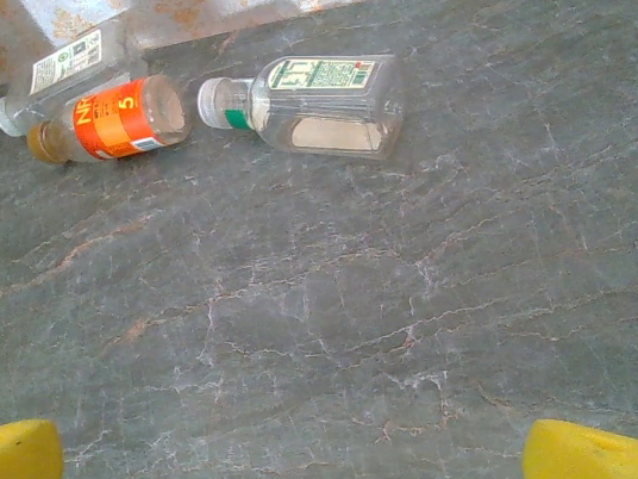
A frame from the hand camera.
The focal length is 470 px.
Q: If x runs from the photo's left edge rightward, is the orange-banded bottle near column 110, row 118's x minus the green-capped bottle near column 316, row 101's x positive?
A: no
Q: Starting at the green-capped bottle near column 316, row 101 and applying the offset to the orange-banded bottle near column 110, row 118 twice, on which side of the orange-banded bottle near column 110, row 118 do you land, left or right?
A: left
